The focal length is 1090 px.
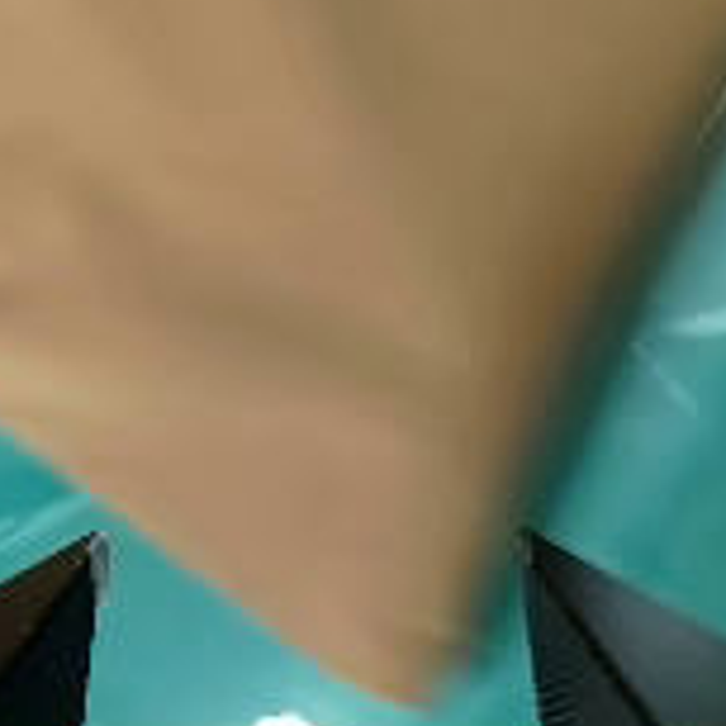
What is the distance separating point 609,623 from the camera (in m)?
0.136

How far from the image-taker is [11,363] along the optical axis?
1.069 ft

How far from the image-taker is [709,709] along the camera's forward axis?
11.3cm

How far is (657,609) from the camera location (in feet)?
0.459

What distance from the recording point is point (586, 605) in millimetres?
142

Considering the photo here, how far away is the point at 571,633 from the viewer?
14.5cm

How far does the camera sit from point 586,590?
14.6 centimetres

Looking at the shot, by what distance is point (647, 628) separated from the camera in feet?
0.436

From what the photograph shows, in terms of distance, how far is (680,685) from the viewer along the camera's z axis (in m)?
0.119
